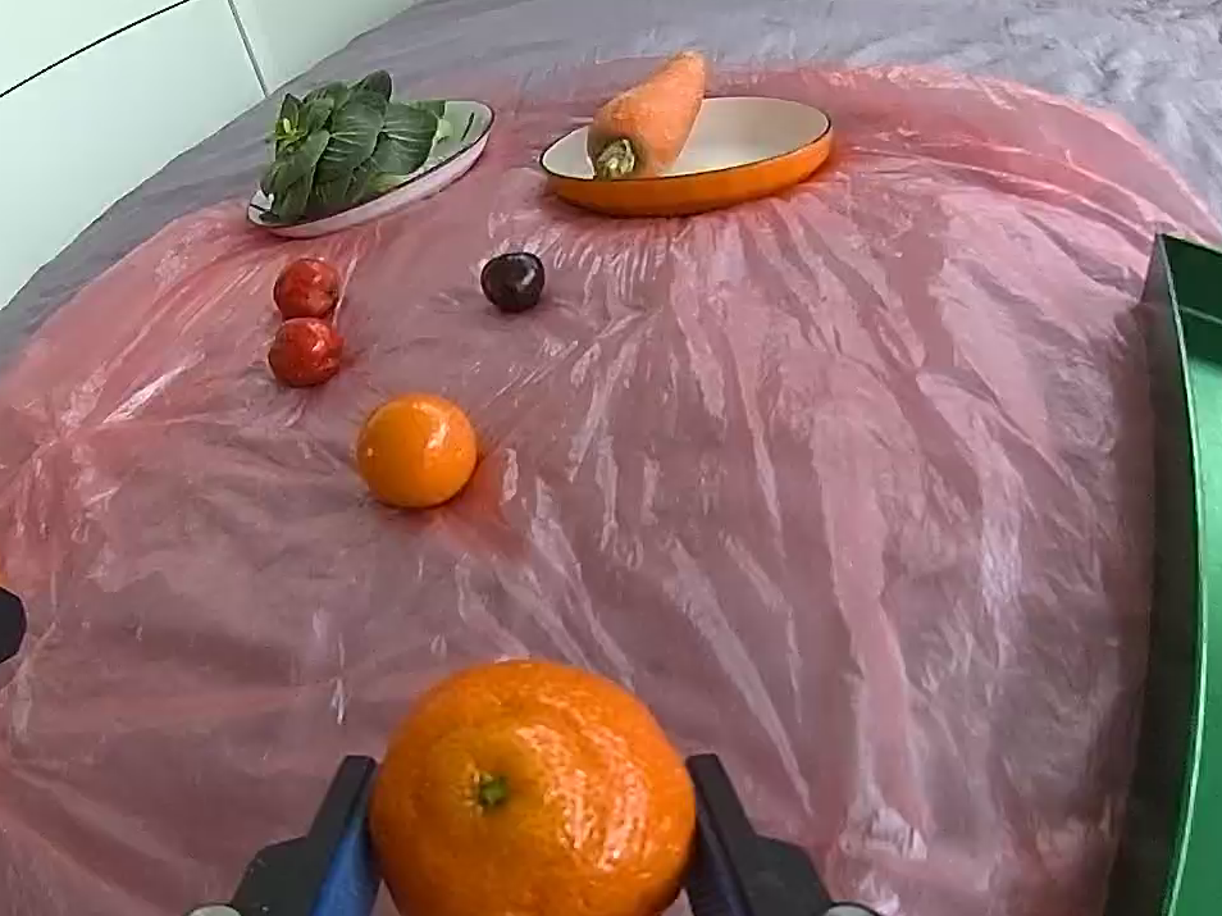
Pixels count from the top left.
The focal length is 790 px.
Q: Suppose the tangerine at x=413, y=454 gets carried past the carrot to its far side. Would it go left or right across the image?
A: right
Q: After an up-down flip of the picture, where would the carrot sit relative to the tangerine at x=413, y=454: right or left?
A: right
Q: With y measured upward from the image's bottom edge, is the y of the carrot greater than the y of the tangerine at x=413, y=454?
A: yes
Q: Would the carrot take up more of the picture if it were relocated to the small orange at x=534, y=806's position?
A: yes
